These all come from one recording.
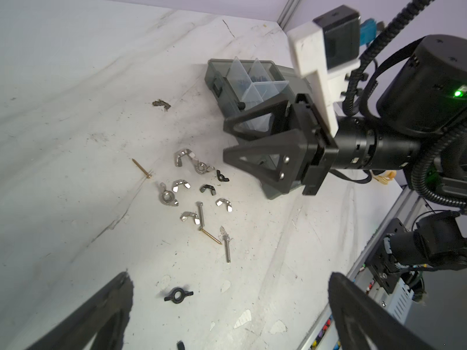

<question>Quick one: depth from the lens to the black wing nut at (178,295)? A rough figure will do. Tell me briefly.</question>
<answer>Depth: 255 mm.</answer>
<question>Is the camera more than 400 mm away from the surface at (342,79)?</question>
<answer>no</answer>
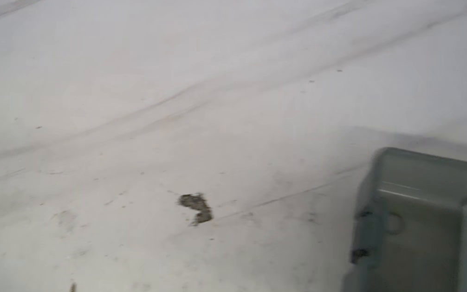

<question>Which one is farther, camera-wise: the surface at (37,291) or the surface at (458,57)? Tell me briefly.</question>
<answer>The surface at (458,57).</answer>
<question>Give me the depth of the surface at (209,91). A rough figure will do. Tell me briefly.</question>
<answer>Close to 316 mm.</answer>
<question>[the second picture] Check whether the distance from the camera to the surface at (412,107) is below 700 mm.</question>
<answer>yes</answer>
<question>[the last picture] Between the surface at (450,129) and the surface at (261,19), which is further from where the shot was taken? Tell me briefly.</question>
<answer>It would be the surface at (261,19).</answer>
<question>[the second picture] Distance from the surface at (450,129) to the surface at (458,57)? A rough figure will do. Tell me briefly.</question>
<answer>roughly 65 mm</answer>
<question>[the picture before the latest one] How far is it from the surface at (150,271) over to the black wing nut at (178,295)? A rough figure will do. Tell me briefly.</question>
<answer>Estimated: 45 mm.</answer>
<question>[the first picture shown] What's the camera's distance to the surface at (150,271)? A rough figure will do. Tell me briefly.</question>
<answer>It's 253 mm away.</answer>
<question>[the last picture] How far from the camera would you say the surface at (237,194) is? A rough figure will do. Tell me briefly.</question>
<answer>266 mm, roughly.</answer>
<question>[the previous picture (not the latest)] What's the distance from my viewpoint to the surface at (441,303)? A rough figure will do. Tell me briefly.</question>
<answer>The camera is 462 mm from the surface at (441,303).</answer>
